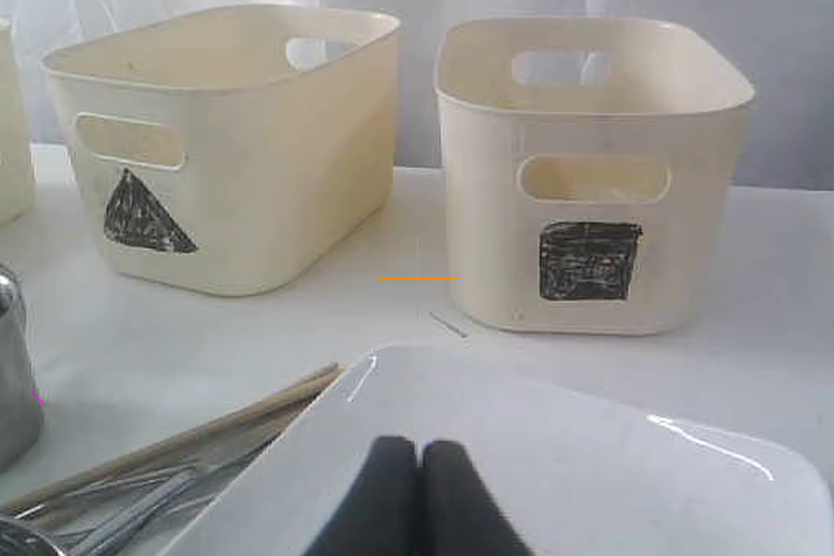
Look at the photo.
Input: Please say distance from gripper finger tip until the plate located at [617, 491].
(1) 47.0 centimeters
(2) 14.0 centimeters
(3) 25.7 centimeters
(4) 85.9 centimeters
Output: 3
